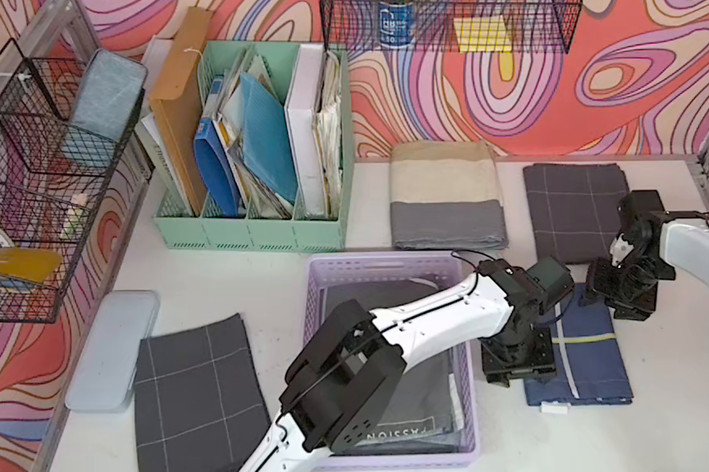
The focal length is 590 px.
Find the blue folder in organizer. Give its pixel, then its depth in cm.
(211, 154), 97.0 cm
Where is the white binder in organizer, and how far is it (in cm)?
(304, 99), 94.9 cm
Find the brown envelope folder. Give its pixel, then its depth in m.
(179, 94), 0.845 m
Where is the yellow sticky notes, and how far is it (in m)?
(493, 31), 0.929 m
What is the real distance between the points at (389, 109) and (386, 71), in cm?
8.7
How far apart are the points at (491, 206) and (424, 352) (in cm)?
58.2
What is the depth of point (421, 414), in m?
0.871
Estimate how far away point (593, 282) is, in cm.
91.0
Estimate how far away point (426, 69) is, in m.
1.109
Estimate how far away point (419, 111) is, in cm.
117.8
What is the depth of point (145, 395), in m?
0.896
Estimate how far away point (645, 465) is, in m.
0.858
